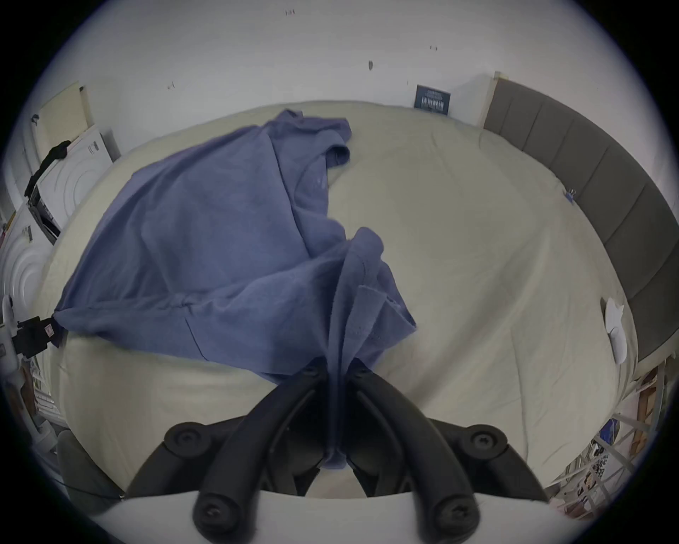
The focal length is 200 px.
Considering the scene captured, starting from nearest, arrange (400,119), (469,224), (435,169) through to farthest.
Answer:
(469,224)
(435,169)
(400,119)

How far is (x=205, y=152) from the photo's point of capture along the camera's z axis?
0.976 feet

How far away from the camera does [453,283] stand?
16.7cm

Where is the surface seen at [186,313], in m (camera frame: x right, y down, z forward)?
(-0.130, 0.035, 0.137)

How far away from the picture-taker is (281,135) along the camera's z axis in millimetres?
317

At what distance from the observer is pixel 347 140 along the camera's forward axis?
32.4cm

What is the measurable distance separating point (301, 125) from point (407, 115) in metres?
0.43

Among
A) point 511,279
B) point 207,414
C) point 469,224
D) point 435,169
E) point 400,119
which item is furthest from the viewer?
point 400,119

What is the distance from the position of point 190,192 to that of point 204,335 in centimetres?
23.4

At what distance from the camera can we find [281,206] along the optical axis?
0.20 meters

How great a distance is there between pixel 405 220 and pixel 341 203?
0.246 ft

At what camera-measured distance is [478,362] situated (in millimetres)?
127

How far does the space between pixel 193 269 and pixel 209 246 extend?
3.1 centimetres

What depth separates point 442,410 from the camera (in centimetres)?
11.0

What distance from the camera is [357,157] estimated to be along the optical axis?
28.6 centimetres

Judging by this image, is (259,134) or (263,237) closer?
(263,237)

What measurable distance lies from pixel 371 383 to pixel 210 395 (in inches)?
5.08

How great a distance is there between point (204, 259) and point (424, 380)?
0.23 meters

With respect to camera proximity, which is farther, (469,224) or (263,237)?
(469,224)

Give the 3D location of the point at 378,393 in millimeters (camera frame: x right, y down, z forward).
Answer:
(15, 46, 68)

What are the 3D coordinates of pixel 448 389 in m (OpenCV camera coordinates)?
(0.081, 0.086, 0.118)

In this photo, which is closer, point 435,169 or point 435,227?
point 435,227

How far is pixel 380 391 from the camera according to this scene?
69 mm
